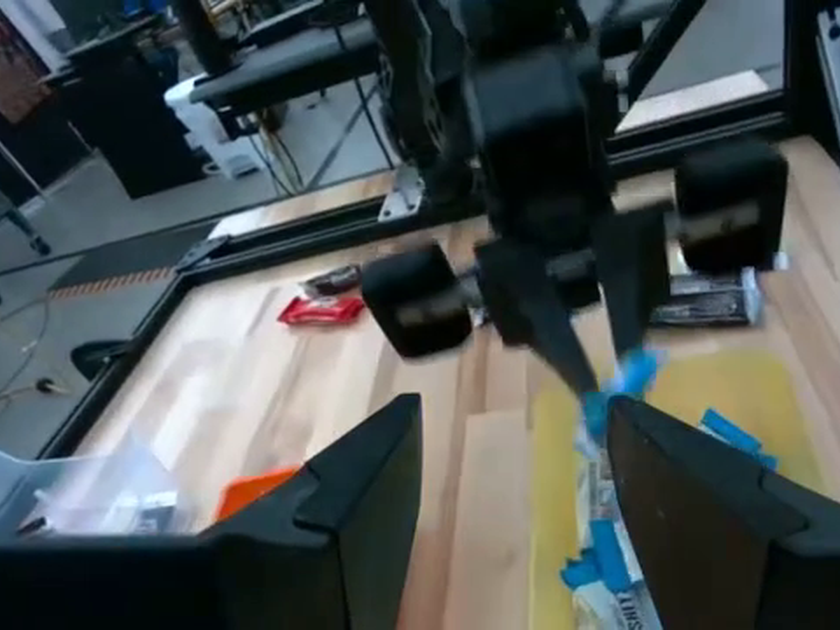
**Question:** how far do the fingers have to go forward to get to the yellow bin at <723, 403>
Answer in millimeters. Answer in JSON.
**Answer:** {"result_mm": 183}

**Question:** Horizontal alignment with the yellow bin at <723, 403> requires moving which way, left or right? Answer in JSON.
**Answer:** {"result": "right"}

